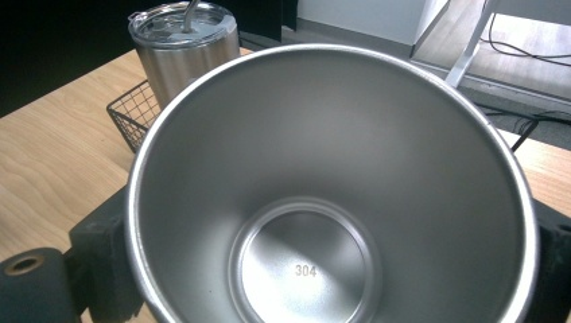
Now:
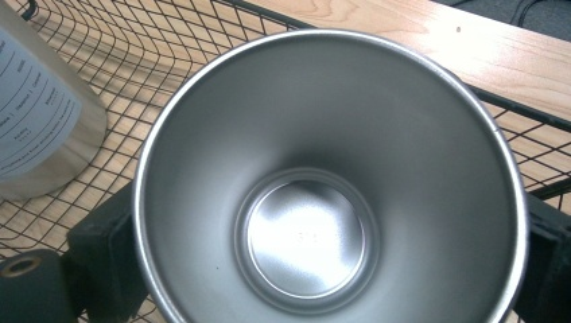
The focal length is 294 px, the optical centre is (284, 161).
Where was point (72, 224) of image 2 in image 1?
[236, 194]
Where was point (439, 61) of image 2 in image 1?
hidden
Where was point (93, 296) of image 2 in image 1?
on the gripper
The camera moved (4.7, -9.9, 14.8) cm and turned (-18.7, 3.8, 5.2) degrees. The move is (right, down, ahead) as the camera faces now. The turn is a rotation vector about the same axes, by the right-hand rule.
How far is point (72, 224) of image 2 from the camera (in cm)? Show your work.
Match in image 1: (236, 194)
Lens distortion: small
Corrected for the turn = (236, 194) rotated by (18.7, -3.8, -5.2) degrees = (214, 102)
Parallax in x = 214 - 72 = 142 px
Pixels from centre = 214 - 284 = -70 px
Depth = (focal length · move right - pixels from centre · move ahead) / parallax = (294 · 4.7 - (-70) · 14.8) / 142 = (1381.8 - (-1036)) / 142 = 2417.8 / 142 = 17.0 cm
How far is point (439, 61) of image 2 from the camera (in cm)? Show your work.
Match in image 1: hidden, so can't triangulate
Depth by eye ≈ 20.6 cm
